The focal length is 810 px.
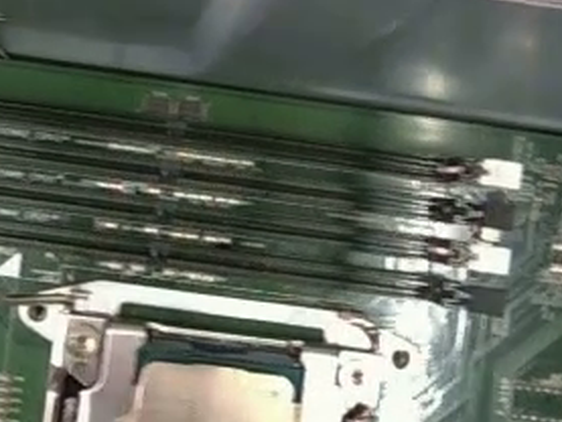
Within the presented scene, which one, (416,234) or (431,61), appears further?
(416,234)

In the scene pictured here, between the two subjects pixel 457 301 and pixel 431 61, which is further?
pixel 457 301

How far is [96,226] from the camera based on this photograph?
20.1 centimetres

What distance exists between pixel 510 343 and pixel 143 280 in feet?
0.320

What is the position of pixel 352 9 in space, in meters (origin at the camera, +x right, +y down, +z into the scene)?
(0.011, -0.031, 0.126)

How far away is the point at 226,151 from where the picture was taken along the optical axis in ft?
0.676

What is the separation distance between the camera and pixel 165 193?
0.204 m

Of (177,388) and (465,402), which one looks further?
(465,402)

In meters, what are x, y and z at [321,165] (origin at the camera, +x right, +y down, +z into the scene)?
(0.010, -0.012, 0.211)

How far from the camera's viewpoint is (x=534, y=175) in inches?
8.84

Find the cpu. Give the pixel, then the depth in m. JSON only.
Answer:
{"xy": [214, 400], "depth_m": 0.201}

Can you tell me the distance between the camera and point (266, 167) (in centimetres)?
20.8

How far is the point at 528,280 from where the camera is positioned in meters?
0.225

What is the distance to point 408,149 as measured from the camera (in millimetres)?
216

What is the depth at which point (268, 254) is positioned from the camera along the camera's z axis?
0.688 feet

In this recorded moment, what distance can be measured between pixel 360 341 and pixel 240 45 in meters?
0.088

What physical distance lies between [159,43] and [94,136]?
35 mm
